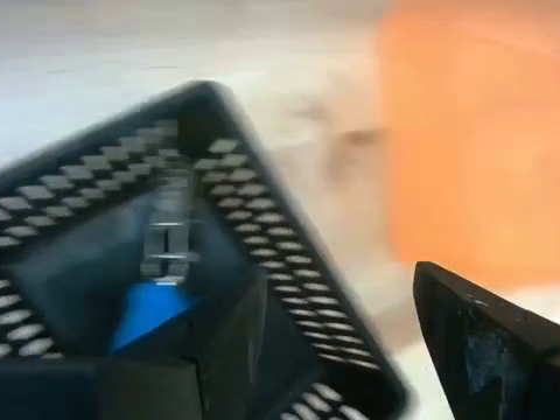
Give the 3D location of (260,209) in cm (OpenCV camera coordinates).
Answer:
(-0.7, 0.0, 15.2)

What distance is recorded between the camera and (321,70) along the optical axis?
0.22 meters

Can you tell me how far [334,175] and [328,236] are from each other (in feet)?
0.11

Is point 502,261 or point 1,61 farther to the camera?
point 502,261

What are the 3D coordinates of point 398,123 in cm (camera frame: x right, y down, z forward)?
(7.5, -5.5, 23.3)

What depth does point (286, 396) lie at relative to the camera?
18.6 cm

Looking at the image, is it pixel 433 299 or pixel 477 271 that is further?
pixel 477 271

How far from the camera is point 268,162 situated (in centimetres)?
20.2

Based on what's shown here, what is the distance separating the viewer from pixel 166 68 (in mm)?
190

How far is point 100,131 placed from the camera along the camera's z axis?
12.9cm

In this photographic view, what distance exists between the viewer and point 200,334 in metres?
0.07

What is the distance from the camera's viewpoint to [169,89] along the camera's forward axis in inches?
7.47

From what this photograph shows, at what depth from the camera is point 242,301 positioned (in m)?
0.08

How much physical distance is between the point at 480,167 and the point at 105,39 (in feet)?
0.78

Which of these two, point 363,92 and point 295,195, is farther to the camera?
point 363,92

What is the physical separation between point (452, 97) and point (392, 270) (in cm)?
12.8

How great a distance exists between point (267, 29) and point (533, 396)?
20.7cm
